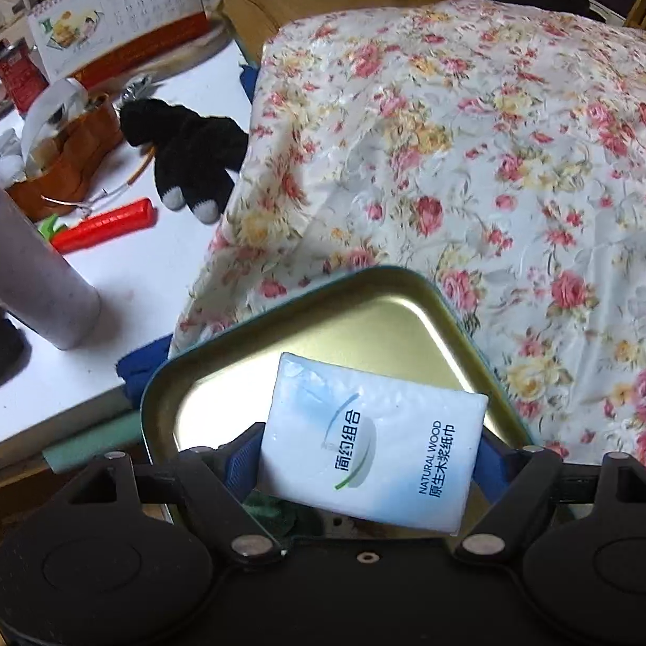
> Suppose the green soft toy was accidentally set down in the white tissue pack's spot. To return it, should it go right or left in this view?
left
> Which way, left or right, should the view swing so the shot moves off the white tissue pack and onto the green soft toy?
left
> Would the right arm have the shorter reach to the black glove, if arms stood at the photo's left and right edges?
no
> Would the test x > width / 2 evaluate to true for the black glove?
no
